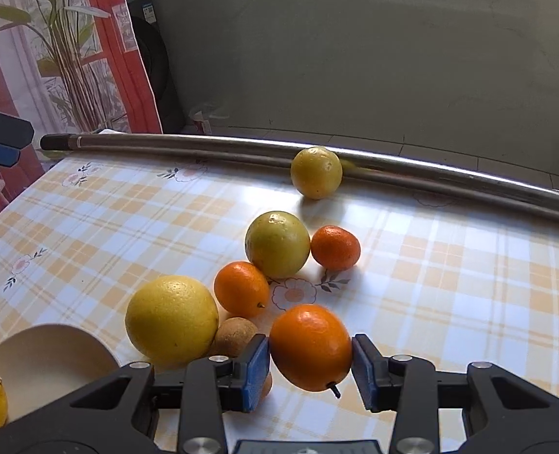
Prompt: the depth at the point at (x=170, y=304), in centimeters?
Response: Around 19.8 cm.

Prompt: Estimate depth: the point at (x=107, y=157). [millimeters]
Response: Around 507 mm.

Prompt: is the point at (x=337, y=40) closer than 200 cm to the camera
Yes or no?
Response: Yes.

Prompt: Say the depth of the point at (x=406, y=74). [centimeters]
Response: Around 116.2 cm.

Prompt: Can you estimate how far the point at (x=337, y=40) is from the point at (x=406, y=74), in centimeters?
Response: Around 28.0 cm.

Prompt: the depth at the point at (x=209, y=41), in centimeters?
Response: Around 144.4 cm.

